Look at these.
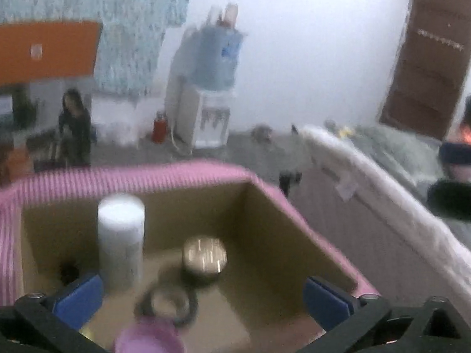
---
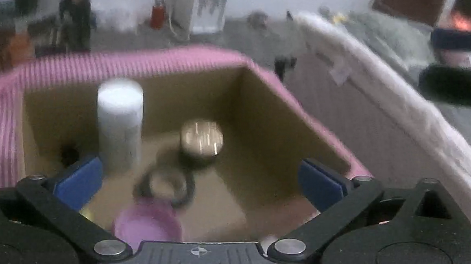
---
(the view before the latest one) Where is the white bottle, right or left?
Left
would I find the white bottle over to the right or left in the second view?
Left
